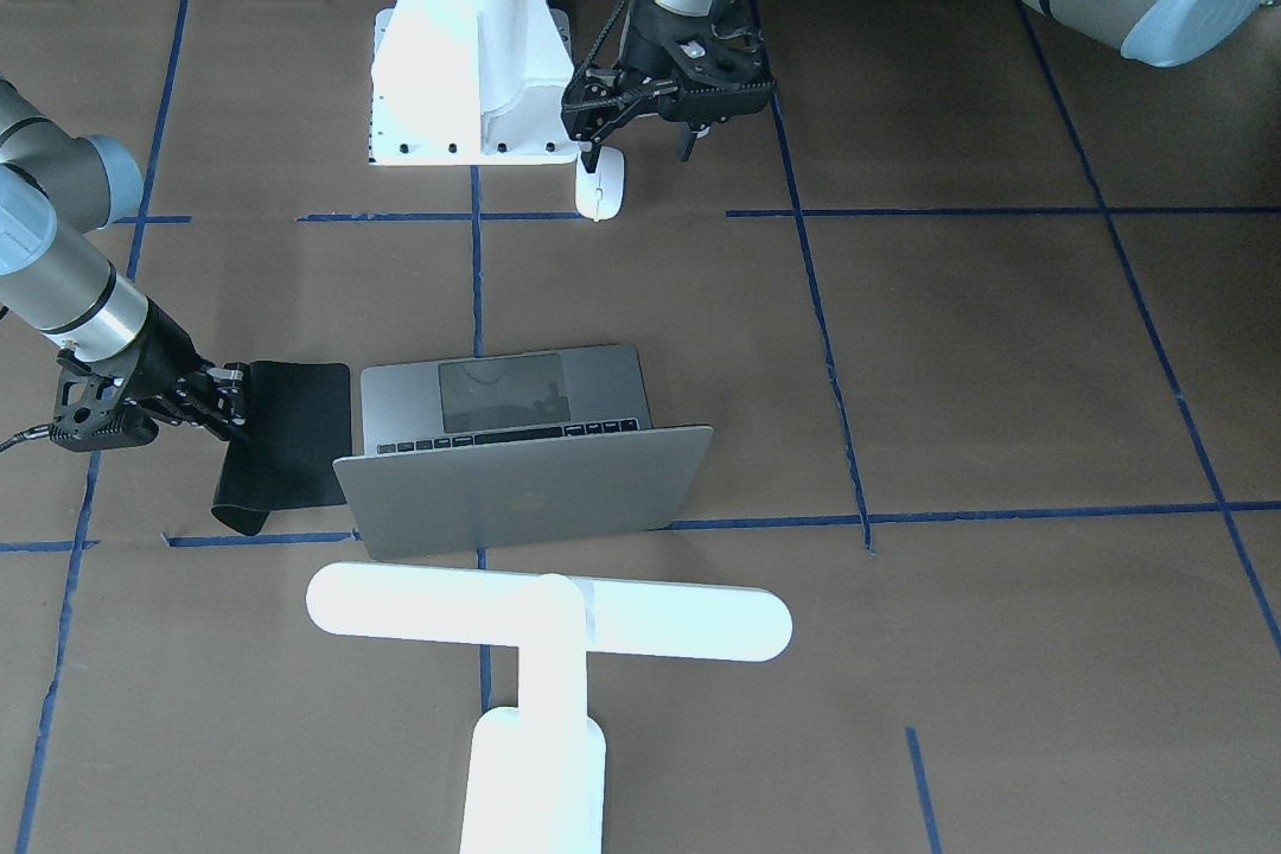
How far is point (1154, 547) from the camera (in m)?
0.859
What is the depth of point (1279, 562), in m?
0.857
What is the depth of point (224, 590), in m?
0.805
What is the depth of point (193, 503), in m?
0.837
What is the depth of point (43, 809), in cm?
72.0
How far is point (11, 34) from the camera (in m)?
1.079
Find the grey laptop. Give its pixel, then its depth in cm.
(550, 448), 65.5 cm
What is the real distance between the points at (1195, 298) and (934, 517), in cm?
48.7
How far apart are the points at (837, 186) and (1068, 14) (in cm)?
30.7
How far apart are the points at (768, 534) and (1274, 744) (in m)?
0.509
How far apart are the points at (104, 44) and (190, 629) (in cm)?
79.8
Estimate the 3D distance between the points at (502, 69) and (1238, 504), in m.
0.959
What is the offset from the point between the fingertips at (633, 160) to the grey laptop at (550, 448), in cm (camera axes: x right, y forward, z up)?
-7.8, -9.6, -26.3
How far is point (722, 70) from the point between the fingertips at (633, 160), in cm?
18.0
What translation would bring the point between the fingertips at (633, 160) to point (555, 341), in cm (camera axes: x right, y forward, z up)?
-6.8, 17.8, -14.5
